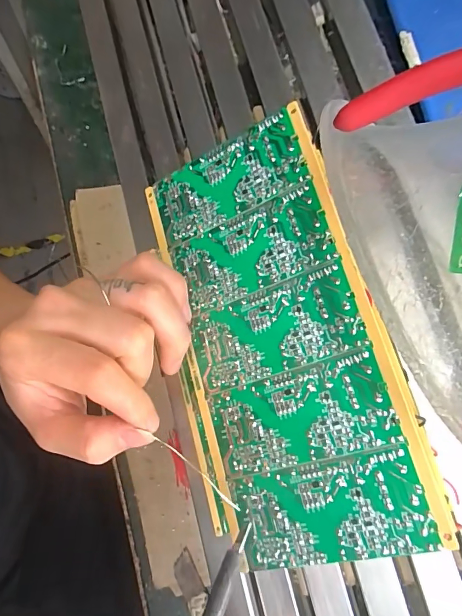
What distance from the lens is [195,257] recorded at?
21.7 centimetres

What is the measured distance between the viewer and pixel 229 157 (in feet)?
0.726

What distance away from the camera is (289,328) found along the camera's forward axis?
0.188 m

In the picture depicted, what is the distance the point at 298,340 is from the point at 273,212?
2.68 inches

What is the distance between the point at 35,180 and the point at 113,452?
4.980 feet

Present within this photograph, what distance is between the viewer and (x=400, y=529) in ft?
0.495

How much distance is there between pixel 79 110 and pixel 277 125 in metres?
0.305

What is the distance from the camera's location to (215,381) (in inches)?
7.78

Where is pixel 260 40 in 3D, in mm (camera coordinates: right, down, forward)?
(25, -228, 367)

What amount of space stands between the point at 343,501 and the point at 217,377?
0.084 m

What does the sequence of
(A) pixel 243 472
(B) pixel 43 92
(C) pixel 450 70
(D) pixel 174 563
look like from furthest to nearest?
(B) pixel 43 92 > (D) pixel 174 563 > (A) pixel 243 472 > (C) pixel 450 70

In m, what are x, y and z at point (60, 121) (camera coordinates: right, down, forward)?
(-0.180, -0.193, 0.425)

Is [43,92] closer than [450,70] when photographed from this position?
No

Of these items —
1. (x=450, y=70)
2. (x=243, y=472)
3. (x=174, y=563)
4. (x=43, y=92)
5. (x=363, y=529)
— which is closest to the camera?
(x=450, y=70)

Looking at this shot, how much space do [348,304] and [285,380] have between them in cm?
4.6

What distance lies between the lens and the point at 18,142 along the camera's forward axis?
4.648ft

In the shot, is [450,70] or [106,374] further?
[106,374]

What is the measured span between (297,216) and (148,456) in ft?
0.756

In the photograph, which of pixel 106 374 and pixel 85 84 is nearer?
pixel 106 374

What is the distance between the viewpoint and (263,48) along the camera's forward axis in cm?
37.2

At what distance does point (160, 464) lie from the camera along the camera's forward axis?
310mm

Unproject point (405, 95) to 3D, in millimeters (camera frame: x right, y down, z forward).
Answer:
(57, -68, 139)

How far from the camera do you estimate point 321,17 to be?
1.162 feet
